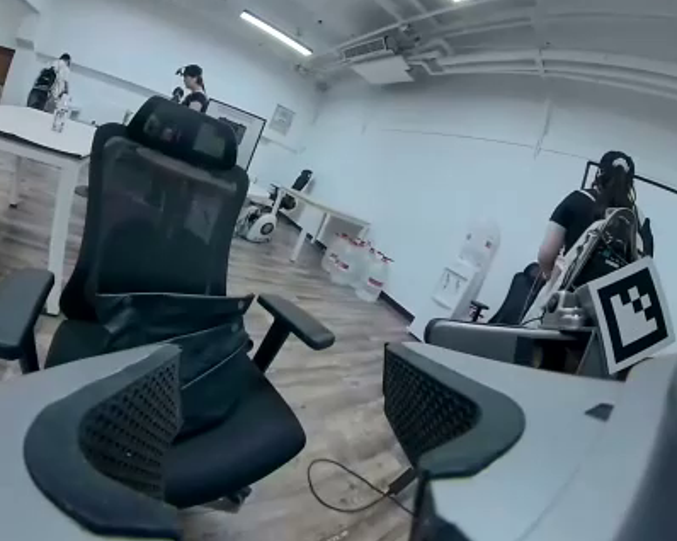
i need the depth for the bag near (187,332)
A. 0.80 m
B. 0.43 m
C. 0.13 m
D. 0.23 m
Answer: B
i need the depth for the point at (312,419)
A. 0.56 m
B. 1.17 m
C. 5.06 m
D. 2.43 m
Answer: B
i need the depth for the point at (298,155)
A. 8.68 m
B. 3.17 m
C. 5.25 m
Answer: C
